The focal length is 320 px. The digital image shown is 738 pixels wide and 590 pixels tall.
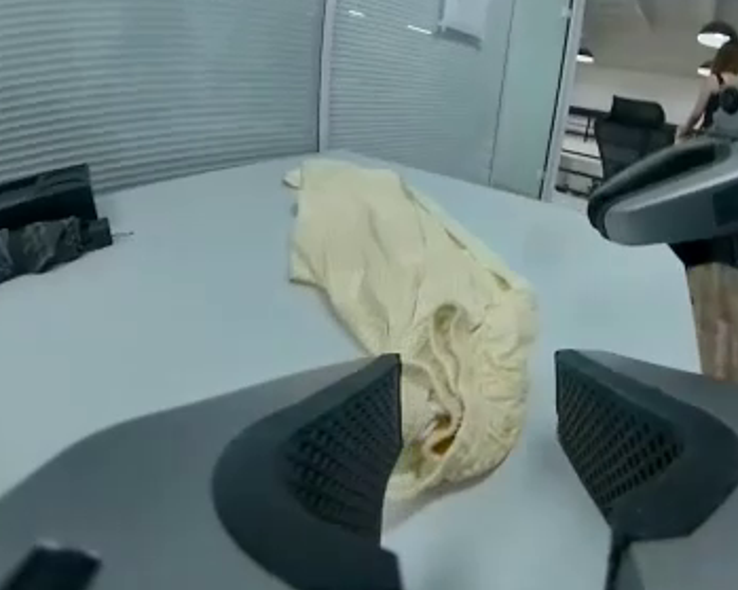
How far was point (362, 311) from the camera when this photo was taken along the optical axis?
0.311 metres

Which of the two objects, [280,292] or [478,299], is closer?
[478,299]

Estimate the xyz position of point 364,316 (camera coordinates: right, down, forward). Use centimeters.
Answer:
(-0.4, 1.9, 30.7)

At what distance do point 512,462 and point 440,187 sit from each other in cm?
61.2

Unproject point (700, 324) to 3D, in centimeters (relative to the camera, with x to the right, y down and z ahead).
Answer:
(164.0, 28.8, 111.5)

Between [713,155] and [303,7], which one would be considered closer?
[713,155]

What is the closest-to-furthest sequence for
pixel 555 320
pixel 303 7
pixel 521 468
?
pixel 521 468
pixel 555 320
pixel 303 7

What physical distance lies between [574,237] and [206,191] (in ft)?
2.405

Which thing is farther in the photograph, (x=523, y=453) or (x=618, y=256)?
(x=618, y=256)

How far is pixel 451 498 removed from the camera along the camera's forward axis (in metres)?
0.188

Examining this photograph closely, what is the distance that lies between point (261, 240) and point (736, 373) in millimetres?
1812

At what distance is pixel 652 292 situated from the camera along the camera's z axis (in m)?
0.317

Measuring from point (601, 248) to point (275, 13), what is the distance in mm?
1025

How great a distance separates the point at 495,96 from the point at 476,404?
177.8 centimetres

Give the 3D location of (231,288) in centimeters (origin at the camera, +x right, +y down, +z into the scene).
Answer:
(-15.6, -0.3, 38.0)

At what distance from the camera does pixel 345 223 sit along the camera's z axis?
0.490 m

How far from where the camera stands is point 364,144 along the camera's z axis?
1122 millimetres

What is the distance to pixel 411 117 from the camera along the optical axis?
46.51 inches

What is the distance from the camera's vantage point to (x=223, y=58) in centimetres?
72.0

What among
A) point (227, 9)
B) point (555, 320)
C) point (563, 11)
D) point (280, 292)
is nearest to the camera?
point (555, 320)

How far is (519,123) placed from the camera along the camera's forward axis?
170.3cm

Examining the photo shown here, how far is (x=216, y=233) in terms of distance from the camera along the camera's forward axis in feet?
1.625

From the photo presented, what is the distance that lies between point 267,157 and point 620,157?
163.2 centimetres
